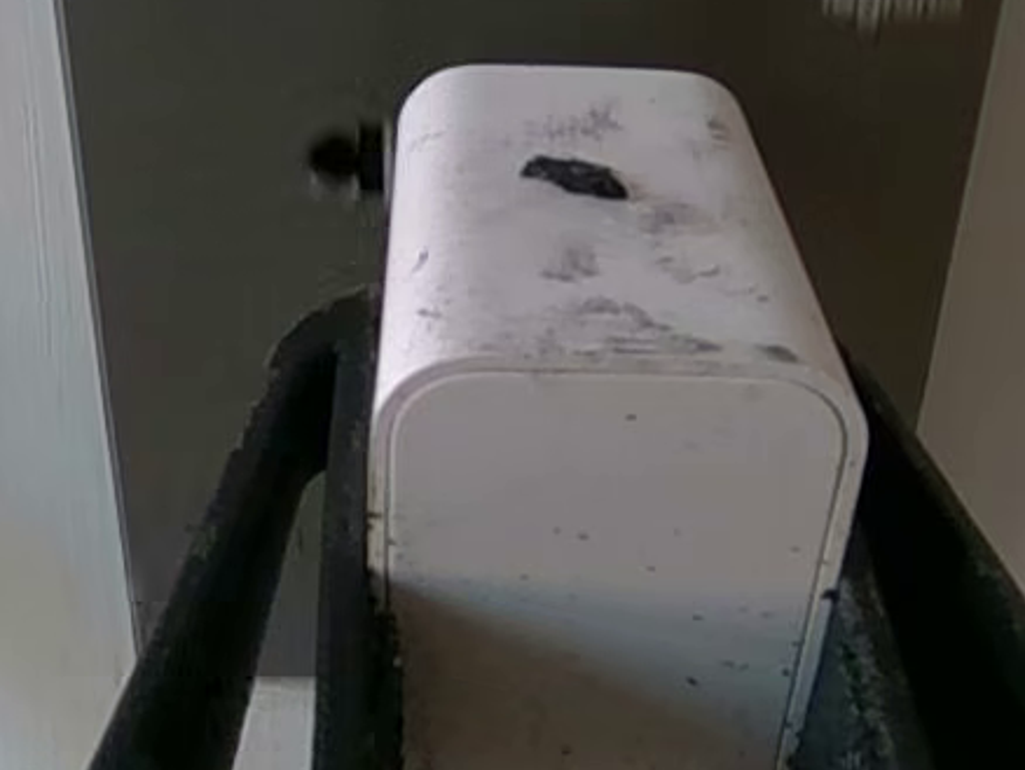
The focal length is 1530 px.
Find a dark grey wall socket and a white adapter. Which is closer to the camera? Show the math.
Dark grey wall socket: at (258, 29), depth: about 15.7 cm
White adapter: at (611, 410), depth: about 9.2 cm
Depths: 9.2 < 15.7
Answer: white adapter
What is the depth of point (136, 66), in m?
0.158
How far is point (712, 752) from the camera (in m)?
0.106
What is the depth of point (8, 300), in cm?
17.8
